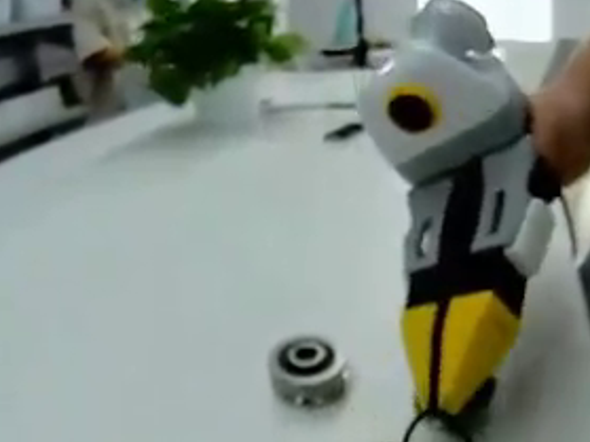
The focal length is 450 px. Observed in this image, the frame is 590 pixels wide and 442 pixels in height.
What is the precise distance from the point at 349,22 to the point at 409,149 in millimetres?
2139

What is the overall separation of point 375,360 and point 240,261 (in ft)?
0.545

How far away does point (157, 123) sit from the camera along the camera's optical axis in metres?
1.097

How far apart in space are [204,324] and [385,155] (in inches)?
6.51

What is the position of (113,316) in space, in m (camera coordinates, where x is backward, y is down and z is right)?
(-0.317, 0.069, -0.139)

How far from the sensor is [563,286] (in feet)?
0.968

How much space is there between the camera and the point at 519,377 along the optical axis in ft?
0.722

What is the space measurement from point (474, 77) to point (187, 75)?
2.395 feet

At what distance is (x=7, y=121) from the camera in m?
2.101

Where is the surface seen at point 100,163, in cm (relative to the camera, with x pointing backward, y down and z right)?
(-78.0, -11.1, -36.3)

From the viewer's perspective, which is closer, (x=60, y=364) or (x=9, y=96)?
(x=60, y=364)

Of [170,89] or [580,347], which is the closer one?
[580,347]

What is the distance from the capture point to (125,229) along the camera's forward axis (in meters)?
0.469

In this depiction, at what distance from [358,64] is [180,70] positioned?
60.61 inches

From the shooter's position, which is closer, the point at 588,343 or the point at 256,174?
the point at 588,343

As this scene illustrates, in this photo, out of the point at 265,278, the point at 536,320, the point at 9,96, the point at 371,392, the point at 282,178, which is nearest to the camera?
the point at 371,392

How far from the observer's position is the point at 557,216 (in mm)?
410

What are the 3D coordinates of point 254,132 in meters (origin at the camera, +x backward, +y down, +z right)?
(-0.860, -0.173, -0.079)

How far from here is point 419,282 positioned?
204mm

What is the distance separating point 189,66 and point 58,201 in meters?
0.373

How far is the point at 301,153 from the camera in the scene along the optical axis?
0.679 m

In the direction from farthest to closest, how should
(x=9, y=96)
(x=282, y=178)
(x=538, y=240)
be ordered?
(x=9, y=96), (x=282, y=178), (x=538, y=240)

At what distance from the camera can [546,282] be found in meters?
0.304
